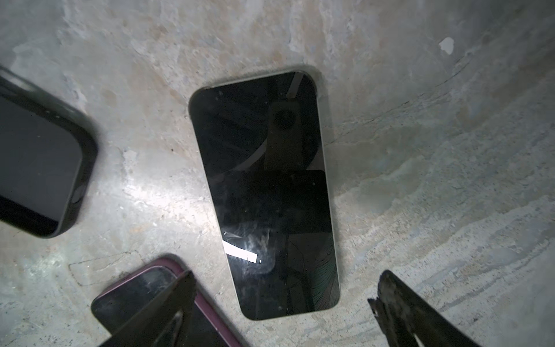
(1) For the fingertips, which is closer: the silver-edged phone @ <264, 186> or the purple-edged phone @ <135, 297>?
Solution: silver-edged phone
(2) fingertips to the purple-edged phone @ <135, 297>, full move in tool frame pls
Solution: 10.4 cm left; 4.8 cm down; 2.4 cm forward
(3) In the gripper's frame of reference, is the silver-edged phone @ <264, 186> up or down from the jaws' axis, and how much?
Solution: 2.6 cm up
